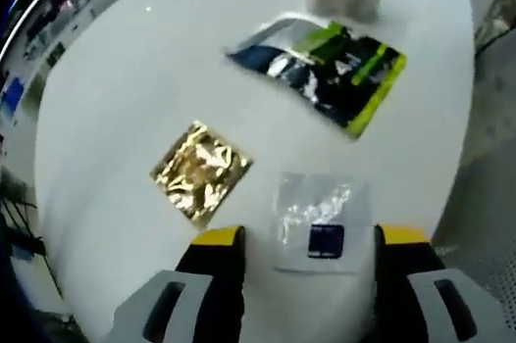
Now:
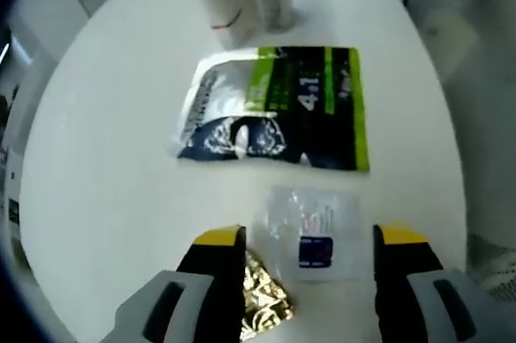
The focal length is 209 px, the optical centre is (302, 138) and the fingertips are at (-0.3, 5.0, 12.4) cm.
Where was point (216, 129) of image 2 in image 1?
[265, 53]
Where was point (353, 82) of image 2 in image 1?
[389, 76]
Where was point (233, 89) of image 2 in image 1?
[295, 36]
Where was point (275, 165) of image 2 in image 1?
[290, 93]
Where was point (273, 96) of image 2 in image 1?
[318, 52]
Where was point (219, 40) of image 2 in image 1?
[305, 3]
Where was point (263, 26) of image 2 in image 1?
[344, 9]
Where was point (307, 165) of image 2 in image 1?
[312, 105]
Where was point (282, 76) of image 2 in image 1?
[334, 45]
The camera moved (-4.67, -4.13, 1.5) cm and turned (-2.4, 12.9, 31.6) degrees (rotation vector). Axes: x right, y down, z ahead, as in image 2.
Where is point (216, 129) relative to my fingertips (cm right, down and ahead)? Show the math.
Match in image 1: (265, 53)
Lens distortion: small
Without the rotation = (265, 53) rotated by (2.4, -12.9, -31.6) degrees = (167, 84)
Parallax in x = 167 - 216 = -49 px
Pixels from centre = 167 - 302 = -135 px
Depth = (focal length * move right - pixels from centre * move ahead) / parallax = (209 * (-4.67) - (-135) * 1.5) / (-49) = (-976.03 - (-202.5)) / (-49) = -773.53 / (-49) = 15.8 cm
Right of the camera ~ -6.9 cm
Down from the camera ~ -0.7 cm
From the fingertips = (right, down, depth) - fingertips = (-6.9, -0.7, 15.8) - (-0.3, 5.0, 12.4) = (-6.6, -5.7, 3.4) cm
Would the fingertips close on that exact spot? no
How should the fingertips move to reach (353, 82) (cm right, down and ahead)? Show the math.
Match in image 1: (389, 76)
Lens distortion: large, but it mostly cancels out here
Without the rotation = (389, 76) rotated by (2.4, -12.9, -31.6) degrees = (296, 47)
Parallax in x = 296 - 353 = -57 px
Pixels from centre = 296 - 302 = -6 px
Depth = (focal length * move right - pixels from centre * move ahead) / parallax = (209 * (-4.67) - (-6) * 1.5) / (-57) = (-976.03 - (-9)) / (-57) = -967.03 / (-57) = 17.0 cm
Right of the camera ~ 4.4 cm
Down from the camera ~ -4.7 cm
From the fingertips = (right, down, depth) - fingertips = (4.4, -4.7, 17.0) - (-0.3, 5.0, 12.4) = (4.7, -9.7, 4.6) cm
Would the fingertips close on that exact spot? no
